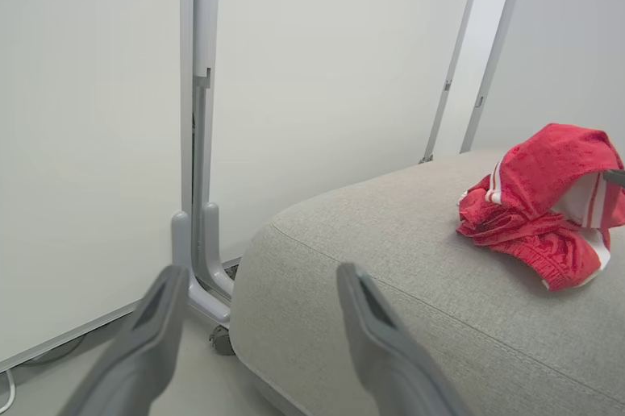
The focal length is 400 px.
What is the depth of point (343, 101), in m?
1.03
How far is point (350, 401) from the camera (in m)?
0.46
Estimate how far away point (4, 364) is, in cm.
60.8
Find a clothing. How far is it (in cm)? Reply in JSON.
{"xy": [542, 208], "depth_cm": 38.9}
